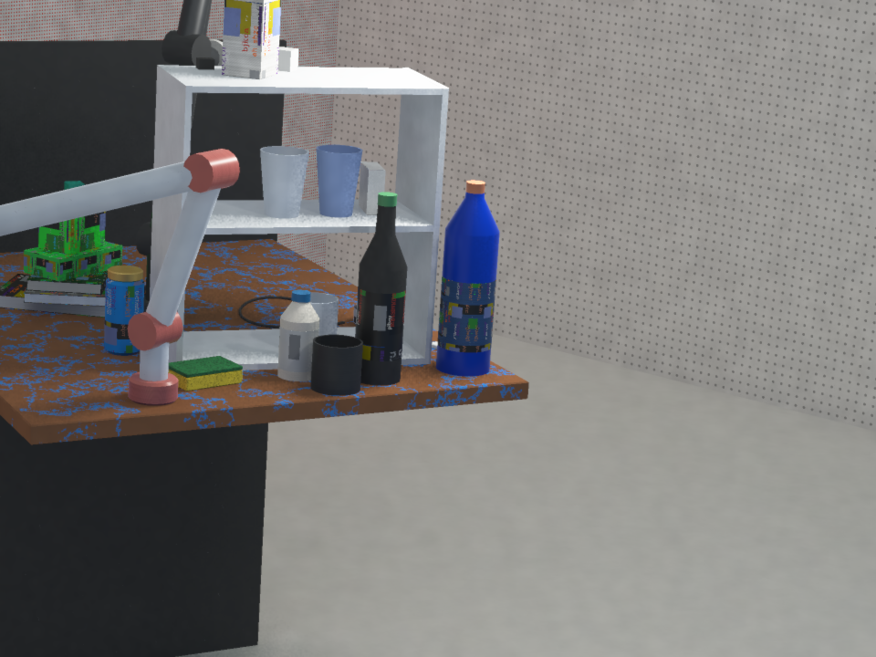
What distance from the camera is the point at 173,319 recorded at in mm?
3373

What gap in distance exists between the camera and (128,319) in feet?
11.821

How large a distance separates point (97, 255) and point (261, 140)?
642 millimetres

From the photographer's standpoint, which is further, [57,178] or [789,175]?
[789,175]

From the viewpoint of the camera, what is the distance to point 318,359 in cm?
348.4

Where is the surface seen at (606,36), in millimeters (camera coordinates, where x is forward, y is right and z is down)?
(6841, 512, -887)

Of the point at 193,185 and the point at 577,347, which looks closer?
the point at 193,185

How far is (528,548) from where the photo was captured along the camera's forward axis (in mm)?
5396

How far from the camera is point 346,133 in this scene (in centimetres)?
751.6

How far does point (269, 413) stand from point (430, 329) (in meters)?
0.374

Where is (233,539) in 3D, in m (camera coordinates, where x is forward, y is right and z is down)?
(4.638, -0.422, 0.436)

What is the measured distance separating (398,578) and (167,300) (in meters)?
1.944

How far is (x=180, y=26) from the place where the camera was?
376.1 cm

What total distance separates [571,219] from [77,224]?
10.991 ft

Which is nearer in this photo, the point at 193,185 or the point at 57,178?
the point at 193,185

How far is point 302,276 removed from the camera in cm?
421.9

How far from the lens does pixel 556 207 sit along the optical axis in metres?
7.059
